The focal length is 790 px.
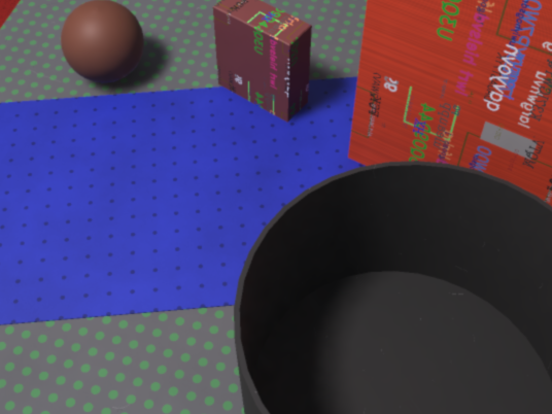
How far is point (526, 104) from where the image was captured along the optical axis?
0.479 metres

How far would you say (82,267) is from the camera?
0.549m

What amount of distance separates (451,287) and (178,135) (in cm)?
23.9

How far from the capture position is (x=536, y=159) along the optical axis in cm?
50.7

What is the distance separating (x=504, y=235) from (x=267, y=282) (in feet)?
0.474

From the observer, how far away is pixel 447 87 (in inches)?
19.79

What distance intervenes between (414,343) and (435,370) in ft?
0.070

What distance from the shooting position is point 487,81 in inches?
18.99

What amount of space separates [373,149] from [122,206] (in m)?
0.190

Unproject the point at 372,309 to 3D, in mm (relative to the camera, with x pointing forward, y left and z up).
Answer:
(527, -64, -68)

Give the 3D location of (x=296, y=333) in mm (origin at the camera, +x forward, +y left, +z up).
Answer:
(516, -13, -82)

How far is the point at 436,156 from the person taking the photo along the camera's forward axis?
0.554 metres

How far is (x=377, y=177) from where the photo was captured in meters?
0.463

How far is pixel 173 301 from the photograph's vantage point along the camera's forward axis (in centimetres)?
53.4

